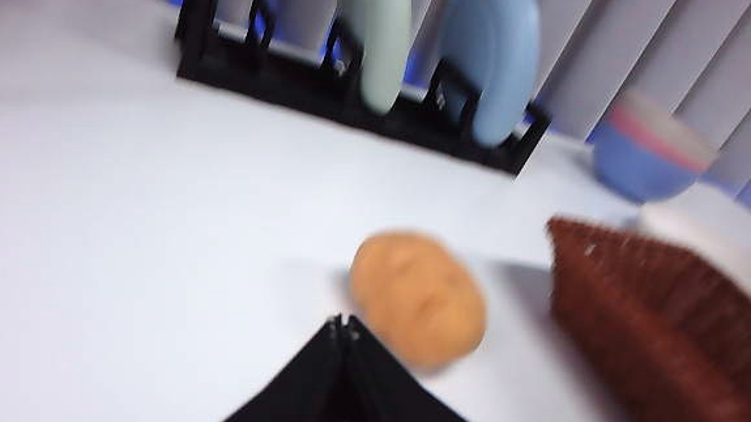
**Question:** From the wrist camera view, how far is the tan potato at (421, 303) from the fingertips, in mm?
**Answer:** Approximately 183 millimetres.

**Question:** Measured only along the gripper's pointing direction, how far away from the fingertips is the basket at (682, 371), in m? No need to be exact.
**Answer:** 0.16 metres forward.

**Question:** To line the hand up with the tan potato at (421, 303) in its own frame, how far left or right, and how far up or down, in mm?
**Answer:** It's 41 millimetres right and 80 millimetres down in the gripper's frame.

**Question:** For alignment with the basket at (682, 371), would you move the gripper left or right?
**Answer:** Should be right.

